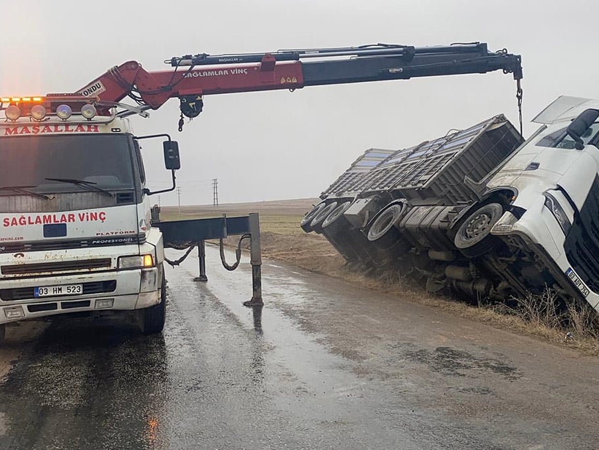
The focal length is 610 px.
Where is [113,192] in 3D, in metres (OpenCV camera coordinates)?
(-2.04, -0.36, 6.79)

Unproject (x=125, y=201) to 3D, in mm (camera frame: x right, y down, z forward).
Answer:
(-1902, -259, 6783)

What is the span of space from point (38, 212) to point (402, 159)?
31.2 ft

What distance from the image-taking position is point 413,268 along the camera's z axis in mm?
11804

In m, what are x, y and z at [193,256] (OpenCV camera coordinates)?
(-3.50, 1.05, 20.45)

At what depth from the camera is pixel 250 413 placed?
4602 mm

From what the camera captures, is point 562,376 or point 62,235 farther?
point 62,235

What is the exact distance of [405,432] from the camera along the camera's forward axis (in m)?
4.11

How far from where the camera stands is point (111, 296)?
643 centimetres

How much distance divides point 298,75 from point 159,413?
297 inches

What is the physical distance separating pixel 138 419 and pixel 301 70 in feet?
25.4

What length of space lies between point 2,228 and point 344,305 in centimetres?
508

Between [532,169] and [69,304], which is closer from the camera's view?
[69,304]

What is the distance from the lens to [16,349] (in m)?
7.08

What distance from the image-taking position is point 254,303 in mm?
9735

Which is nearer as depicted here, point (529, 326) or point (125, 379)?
point (125, 379)

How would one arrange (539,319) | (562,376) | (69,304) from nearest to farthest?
(562,376)
(69,304)
(539,319)

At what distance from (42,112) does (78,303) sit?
2.27m

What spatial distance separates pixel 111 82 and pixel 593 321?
8.01 meters

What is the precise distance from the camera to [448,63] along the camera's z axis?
1130cm

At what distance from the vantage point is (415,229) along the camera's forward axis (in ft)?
34.0

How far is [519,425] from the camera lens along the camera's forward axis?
4.16 meters

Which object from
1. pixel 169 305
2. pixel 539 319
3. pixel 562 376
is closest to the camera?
pixel 562 376
